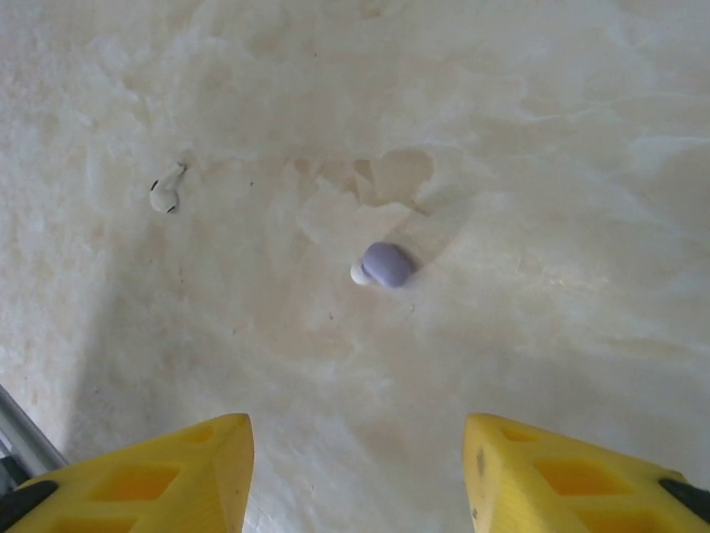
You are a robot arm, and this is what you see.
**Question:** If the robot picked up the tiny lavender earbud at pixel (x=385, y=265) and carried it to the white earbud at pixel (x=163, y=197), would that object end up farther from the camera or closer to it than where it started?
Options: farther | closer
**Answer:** farther

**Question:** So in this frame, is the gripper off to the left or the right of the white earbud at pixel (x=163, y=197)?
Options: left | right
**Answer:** right

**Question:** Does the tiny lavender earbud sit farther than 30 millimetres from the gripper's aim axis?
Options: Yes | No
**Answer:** No

